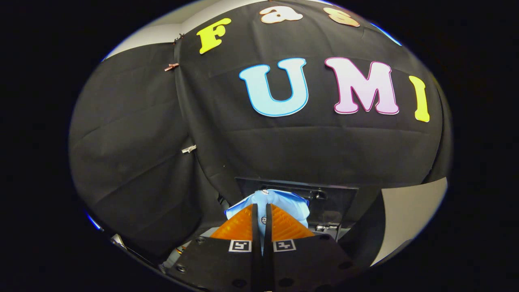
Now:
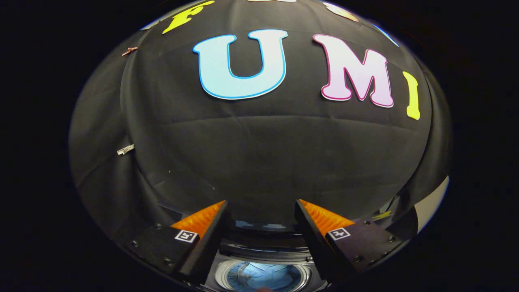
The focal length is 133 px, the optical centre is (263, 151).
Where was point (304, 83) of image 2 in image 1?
[322, 103]
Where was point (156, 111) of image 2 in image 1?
[216, 122]
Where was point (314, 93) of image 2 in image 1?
[329, 109]
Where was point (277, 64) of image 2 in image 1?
[302, 89]
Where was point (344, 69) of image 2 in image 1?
[351, 87]
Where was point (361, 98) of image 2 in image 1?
[367, 109]
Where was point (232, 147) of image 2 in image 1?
[276, 148]
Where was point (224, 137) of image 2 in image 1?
[270, 141]
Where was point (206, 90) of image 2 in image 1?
[256, 110]
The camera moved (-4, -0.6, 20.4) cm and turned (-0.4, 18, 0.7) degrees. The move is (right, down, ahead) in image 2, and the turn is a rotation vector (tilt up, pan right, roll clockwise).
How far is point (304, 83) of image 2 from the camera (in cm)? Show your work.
Same point in image 1: (322, 103)
Lens distortion: too large to triangulate
Estimated depth ~ 33.9 cm
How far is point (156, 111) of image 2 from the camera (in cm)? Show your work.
Same point in image 1: (216, 122)
Lens distortion: too large to triangulate
Estimated depth ~ 39.1 cm
